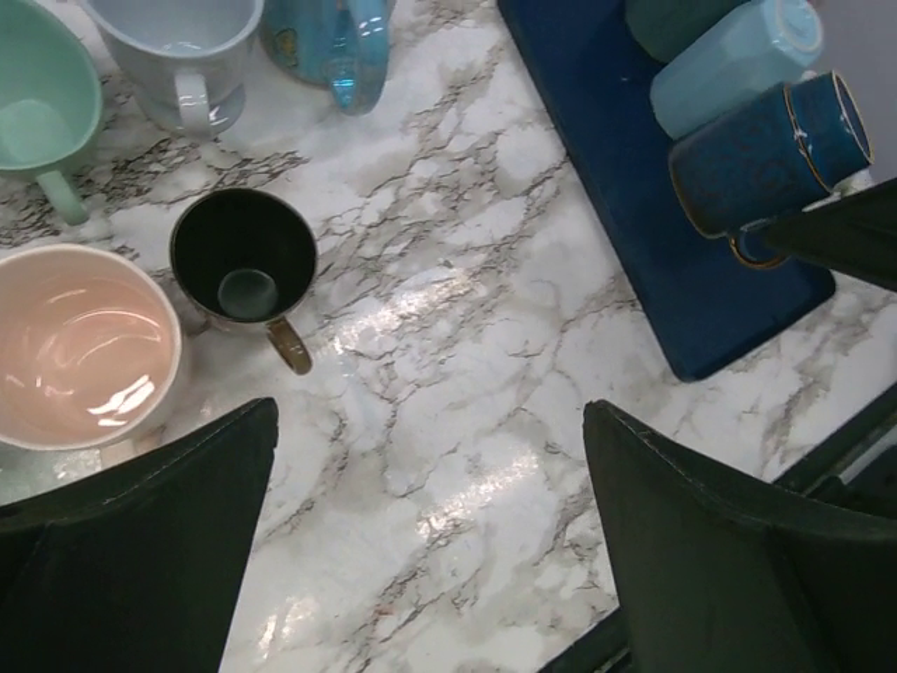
- Would the horizontal pixel coordinate of the centre be smaller than that of the green mug near (51, 97)?
- no
- To slide the green mug near (51, 97) away from the centre of the photo, which side of it should I push, right or left?
- right
